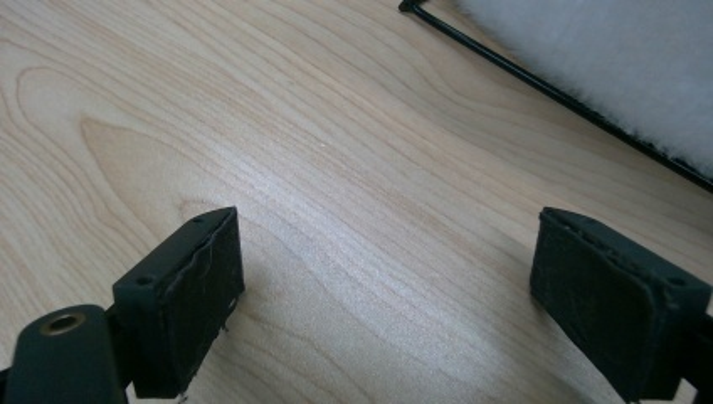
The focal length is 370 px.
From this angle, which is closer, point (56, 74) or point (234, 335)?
point (234, 335)

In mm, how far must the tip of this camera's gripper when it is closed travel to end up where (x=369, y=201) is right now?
9

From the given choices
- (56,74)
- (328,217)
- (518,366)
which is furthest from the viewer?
(56,74)

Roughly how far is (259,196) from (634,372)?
10.0cm

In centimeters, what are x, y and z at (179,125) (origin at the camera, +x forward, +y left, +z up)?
(13.1, 6.3, 2.7)

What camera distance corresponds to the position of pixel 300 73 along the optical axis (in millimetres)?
142

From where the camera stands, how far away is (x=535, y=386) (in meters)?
0.090

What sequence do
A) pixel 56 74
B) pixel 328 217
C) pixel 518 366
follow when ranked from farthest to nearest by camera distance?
pixel 56 74 → pixel 328 217 → pixel 518 366

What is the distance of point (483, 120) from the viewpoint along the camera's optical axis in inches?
5.08

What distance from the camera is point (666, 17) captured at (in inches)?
3.72

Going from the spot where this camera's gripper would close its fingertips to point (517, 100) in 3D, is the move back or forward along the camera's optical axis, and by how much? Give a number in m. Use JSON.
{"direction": "forward", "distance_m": 0.021}

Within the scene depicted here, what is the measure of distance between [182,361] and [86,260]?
6.7cm

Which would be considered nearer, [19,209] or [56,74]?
[19,209]

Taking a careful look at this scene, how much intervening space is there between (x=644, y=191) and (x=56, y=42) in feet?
0.756

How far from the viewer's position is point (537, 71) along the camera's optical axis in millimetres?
135

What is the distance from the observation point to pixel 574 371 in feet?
0.301

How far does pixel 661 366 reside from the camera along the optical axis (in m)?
0.058

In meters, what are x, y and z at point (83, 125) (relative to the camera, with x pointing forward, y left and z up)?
(0.132, 0.099, 0.028)

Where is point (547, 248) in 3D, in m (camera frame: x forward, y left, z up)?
(0.081, -0.043, -0.010)

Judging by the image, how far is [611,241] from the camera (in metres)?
0.068

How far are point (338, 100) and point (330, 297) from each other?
72 mm

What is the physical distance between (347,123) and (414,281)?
6.0 centimetres

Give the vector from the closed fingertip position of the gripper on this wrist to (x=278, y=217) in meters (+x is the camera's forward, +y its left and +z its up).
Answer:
(0.001, 0.033, 0.001)

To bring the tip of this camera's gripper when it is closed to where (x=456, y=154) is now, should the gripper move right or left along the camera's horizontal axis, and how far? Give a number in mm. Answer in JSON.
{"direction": "right", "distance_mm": 25}

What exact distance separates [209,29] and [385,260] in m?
0.125

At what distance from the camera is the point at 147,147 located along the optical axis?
0.415 feet
